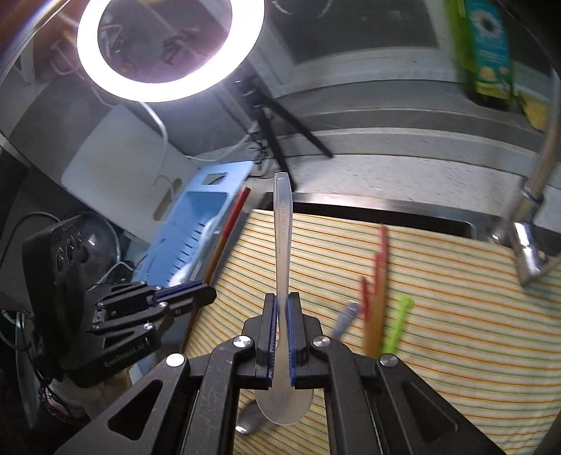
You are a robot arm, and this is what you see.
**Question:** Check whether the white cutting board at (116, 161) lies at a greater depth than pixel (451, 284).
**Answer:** yep

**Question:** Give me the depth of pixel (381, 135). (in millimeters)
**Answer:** 281 mm

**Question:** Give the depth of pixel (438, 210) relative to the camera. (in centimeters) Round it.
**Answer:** 23 cm

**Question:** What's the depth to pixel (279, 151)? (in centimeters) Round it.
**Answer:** 32 cm

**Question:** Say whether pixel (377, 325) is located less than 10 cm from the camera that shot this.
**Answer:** nope

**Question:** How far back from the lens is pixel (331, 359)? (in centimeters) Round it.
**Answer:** 7 cm

